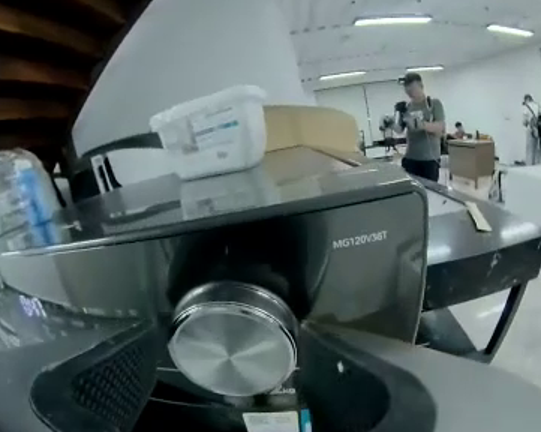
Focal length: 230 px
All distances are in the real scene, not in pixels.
Q1. What distance separates the point at (123, 14) from the point at (336, 264)? Say it as you would aloud.
A1. One hundred eighty-seven centimetres

Q2. What distance separates the point at (194, 90) from the point at (41, 179)? Say it as you would aloud.
A2. One hundred eleven centimetres

Q3. What distance separates the point at (352, 110) from the point at (370, 104)? Say it as you would aloud.
A3. Fifty-three centimetres

Q4. The point at (194, 90) nearer to the lens than the point at (352, 110)?
A4. Yes

Q5. Is the point at (41, 179) nearer to the point the photo was taken from than the point at (336, 264)?
A5. No

Q6. What's the depth to the point at (370, 104)? Say it as you would aloud.
A6. Five hundred seventy centimetres

Q7. How far back from the lens is the point at (122, 92)? Say it as you would aloud.
A7. One hundred twenty-four centimetres

